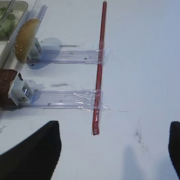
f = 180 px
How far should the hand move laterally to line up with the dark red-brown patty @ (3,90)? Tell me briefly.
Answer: Roughly 17.0 centimetres left.
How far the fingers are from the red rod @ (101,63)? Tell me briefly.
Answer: 28.6 centimetres away.
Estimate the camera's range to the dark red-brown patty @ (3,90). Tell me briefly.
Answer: Its depth is about 28.4 centimetres.
